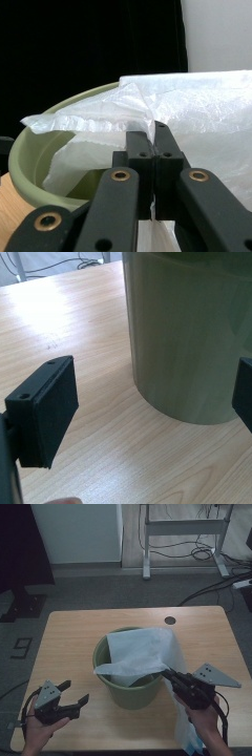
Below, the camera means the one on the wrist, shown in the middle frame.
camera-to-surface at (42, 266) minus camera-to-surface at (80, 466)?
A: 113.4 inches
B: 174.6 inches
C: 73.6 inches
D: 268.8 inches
C
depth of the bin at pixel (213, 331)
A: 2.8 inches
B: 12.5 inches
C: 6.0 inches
C
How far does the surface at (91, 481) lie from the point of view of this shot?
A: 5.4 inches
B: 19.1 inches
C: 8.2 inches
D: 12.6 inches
C
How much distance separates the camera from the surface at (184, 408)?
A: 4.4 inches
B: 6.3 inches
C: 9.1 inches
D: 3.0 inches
C
